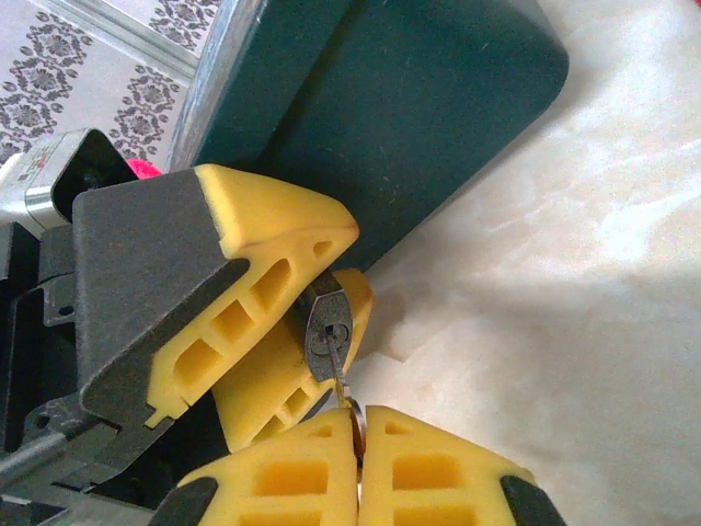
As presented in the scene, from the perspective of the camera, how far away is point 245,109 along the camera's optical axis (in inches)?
4.01

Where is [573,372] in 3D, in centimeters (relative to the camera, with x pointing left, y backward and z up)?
(-5.4, -10.3, -2.5)

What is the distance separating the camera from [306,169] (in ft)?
0.397

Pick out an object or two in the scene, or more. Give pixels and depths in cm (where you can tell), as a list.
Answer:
- key (340, 386)
- padlock (329, 328): 11.3 cm

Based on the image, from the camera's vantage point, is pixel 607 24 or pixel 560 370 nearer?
pixel 560 370

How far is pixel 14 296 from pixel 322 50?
3.53 inches

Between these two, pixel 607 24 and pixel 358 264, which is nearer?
pixel 607 24

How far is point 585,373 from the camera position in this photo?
10.1 cm

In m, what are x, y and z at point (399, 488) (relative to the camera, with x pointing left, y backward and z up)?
(-0.008, -0.070, -0.036)

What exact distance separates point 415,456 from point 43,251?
0.340 ft

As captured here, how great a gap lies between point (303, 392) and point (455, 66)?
95 mm

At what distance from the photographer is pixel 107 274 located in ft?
0.292

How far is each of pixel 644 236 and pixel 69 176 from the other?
0.170 metres

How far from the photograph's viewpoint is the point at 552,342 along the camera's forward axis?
0.110 m

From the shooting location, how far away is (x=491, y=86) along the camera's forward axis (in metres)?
0.108

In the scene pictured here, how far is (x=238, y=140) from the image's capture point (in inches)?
4.29

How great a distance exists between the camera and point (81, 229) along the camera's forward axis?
0.327 feet

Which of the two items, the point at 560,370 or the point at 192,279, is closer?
the point at 192,279
